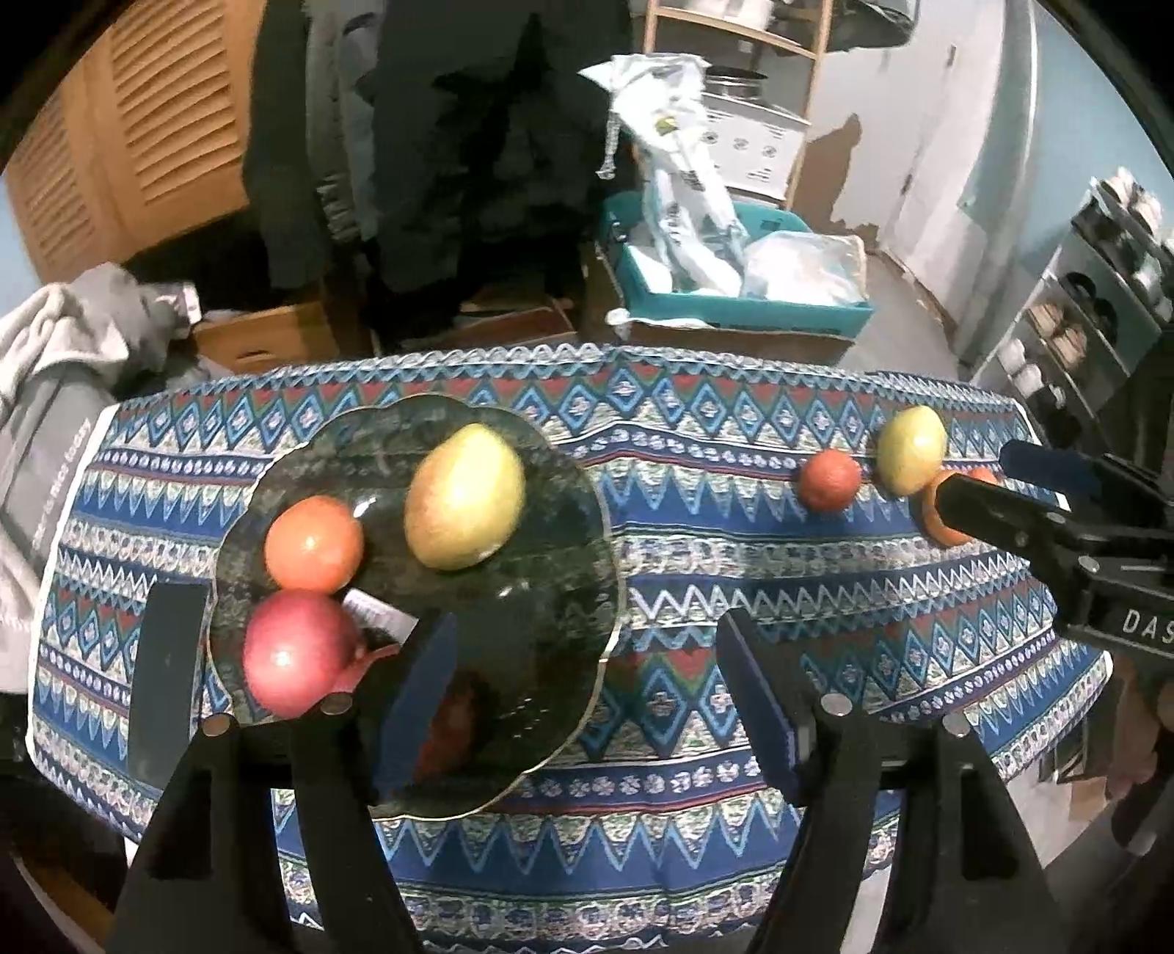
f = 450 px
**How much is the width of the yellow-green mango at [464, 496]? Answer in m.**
0.079 m

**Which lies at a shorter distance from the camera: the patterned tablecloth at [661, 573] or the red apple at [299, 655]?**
The red apple

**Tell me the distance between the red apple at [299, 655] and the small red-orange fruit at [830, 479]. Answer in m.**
0.330 m

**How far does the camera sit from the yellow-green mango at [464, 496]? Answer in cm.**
22.1 cm

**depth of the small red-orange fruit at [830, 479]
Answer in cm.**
27.7 cm

